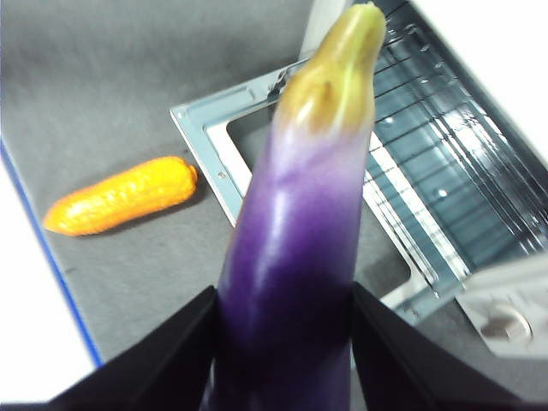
Operator: Estimate how far from the lens the corn cob at 121,199 is.
Robot: 0.344 m
Operator: So which is further, the open oven door at 205,136 or the eggplant at 300,215?
Robot: the open oven door
Operator: Along the viewing direction, how far away is the table at 129,104?
Robot: 0.421 m
Operator: How far is the eggplant at 300,215 from the corn cob at 121,199?
Robot: 0.287 m
Operator: Which is the far one, the spot at pixel 25,157 or the spot at pixel 225,290?
Robot: the spot at pixel 25,157
Operator: Please report the distance between the lens and the spot at pixel 210,146.
Robot: 0.374 m
Operator: Depth-wise, which is further back, the spot at pixel 322,217 or the spot at pixel 127,284?
Robot: the spot at pixel 127,284
Operator: How much distance separates the camera from the spot at pixel 187,128?
Robot: 0.379 m
